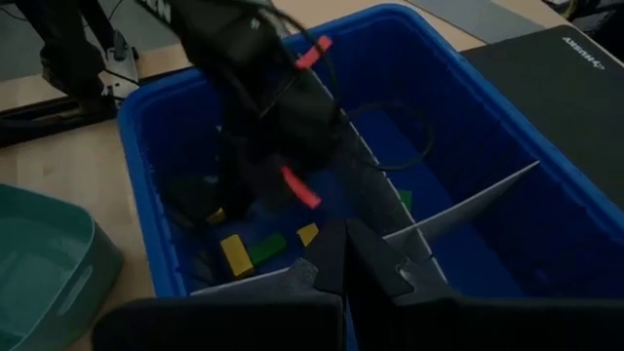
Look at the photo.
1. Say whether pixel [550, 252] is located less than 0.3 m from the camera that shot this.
no
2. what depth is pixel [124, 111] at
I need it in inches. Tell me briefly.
The z-distance from the camera to pixel [124, 111] is 15.2 in.
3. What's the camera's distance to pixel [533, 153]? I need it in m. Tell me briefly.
Along the camera's viewing axis, pixel [533, 153] is 0.374 m out.
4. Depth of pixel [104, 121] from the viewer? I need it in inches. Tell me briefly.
Measured from the camera, pixel [104, 121] is 24.9 in away.
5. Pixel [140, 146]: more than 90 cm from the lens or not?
no
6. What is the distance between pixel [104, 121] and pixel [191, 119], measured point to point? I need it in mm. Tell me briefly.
A straight line from pixel [104, 121] to pixel [191, 119] would be 307 mm long.
